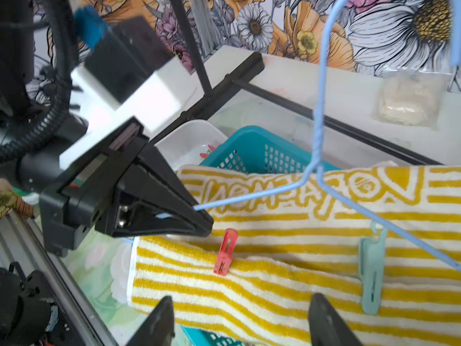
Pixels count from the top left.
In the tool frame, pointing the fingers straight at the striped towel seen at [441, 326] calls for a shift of 16.0 centimetres to the right and 10.2 centimetres down.
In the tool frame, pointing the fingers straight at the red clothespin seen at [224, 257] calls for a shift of 1.8 centimetres to the left and 8.9 centimetres down.
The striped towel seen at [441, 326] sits 19.8 centimetres from the gripper's fingertips.
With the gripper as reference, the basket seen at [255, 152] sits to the right.
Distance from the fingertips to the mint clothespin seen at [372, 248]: 15.6 centimetres.
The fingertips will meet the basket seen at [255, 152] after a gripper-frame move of 2.2 centimetres to the right, 7.6 centimetres down and 32.5 centimetres forward.
